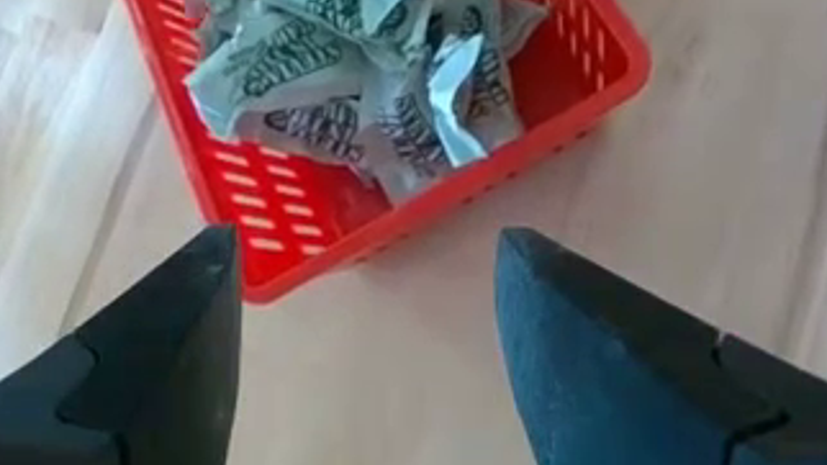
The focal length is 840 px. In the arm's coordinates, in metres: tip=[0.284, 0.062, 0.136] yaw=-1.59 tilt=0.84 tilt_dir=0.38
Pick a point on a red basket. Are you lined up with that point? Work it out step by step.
Red basket: at (314, 222)
Going straight down, the gripper lands at: (537, 371)
Error right in the image: about -0.060 m
Error up in the image: about 0.046 m
Image right, in the arm's axes = (cos(yaw), sin(yaw)) = (cos(-1.59), sin(-1.59)) = (-0.019, -1.000)
Image up, in the arm's axes = (-sin(yaw), cos(yaw)) = (1.000, -0.019)
Move = error right * image right + error up * image up = -0.060 * (-0.019, -1.000) + 0.046 * (1.000, -0.019) = (0.047, 0.059) m
New position = tip + move = (0.284, 0.062) + (0.047, 0.059) = (0.331, 0.121) m
Distance to move = sqrt(0.047^2 + 0.059^2) = 0.075 m
Lined up (within 0.02 m)? 0.075 >= 0.02, so no
